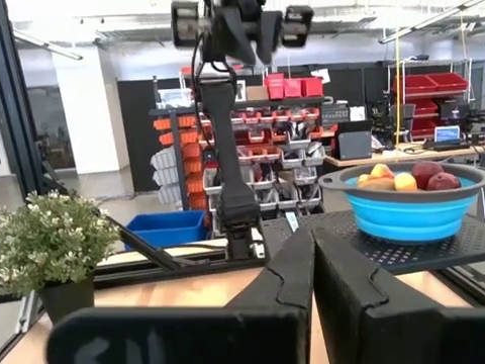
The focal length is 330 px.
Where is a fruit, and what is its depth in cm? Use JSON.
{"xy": [443, 181], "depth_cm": 44.8}
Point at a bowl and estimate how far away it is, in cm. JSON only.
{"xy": [407, 217], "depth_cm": 39.1}
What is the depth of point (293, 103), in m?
2.34
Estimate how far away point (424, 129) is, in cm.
483.8
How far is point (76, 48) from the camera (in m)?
4.68
